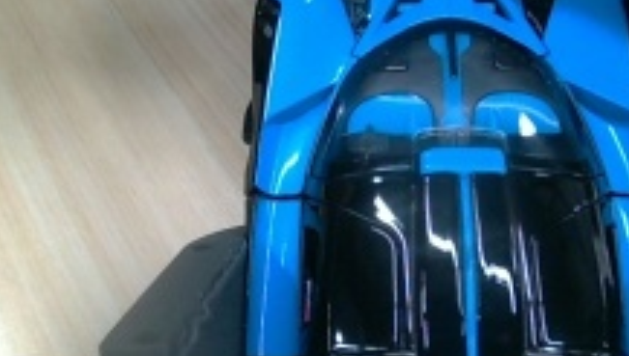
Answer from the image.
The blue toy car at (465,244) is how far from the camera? Roughly 0.08 m.
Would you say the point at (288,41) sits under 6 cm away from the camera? Nope
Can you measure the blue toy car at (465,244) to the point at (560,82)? Best guess: 0.03 m.
